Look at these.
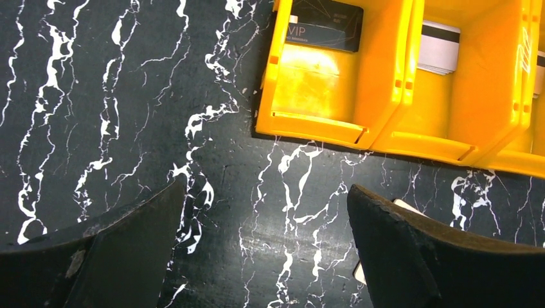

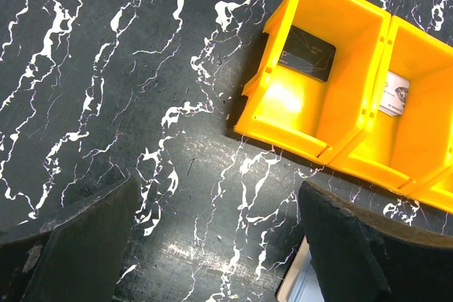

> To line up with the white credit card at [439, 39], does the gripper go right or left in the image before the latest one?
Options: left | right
right
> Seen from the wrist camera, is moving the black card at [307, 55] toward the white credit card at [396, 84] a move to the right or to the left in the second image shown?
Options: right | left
right
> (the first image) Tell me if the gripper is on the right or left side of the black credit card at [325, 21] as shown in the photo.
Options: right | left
left
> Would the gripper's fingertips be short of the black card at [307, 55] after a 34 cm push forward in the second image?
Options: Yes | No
No
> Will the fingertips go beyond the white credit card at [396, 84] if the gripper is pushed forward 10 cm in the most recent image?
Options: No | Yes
No
